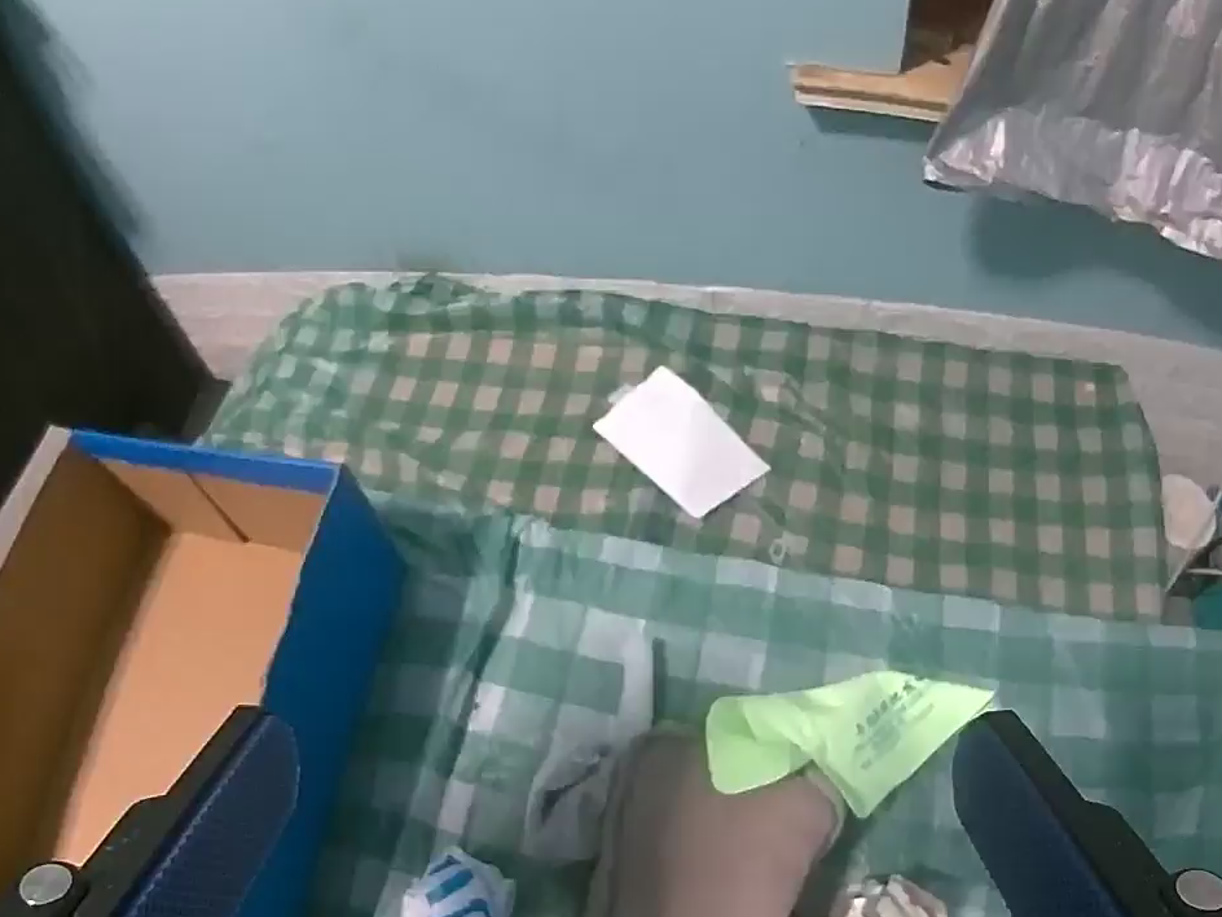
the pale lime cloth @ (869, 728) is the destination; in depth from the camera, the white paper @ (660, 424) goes closer
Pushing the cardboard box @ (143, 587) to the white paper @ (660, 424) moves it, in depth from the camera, farther
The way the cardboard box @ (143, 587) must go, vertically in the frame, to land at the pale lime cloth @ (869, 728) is down.
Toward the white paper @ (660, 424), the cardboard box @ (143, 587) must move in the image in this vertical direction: up.
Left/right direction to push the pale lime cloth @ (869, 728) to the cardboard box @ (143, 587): left.
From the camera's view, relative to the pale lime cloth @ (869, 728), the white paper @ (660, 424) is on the left.
